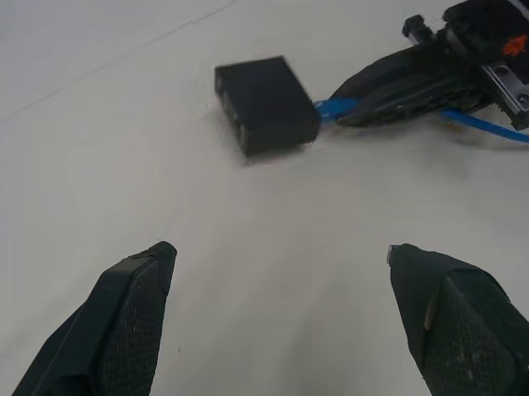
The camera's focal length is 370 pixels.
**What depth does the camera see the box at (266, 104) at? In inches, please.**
8.0 inches

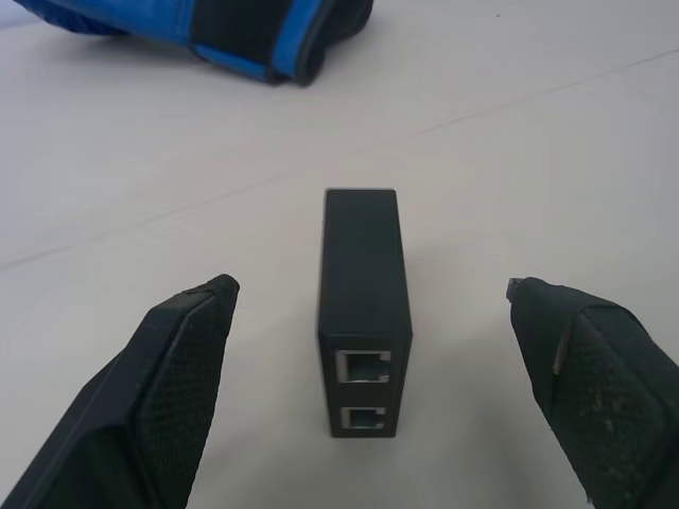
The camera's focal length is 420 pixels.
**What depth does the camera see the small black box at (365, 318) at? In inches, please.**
3.4 inches

